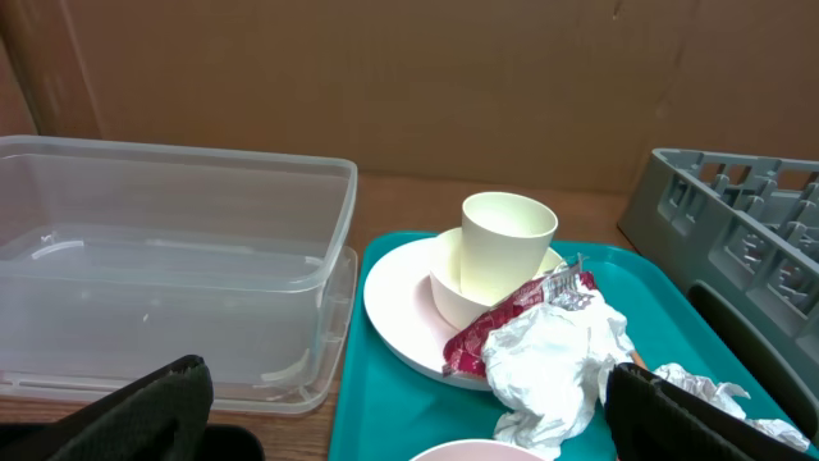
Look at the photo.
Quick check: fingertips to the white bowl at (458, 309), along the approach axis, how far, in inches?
about 7.4 inches
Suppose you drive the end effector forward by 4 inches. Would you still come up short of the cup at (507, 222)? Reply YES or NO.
YES
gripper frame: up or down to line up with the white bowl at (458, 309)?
down
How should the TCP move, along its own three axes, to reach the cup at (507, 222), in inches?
3.2 inches to the right; 2.9 inches down; 9.8 inches forward
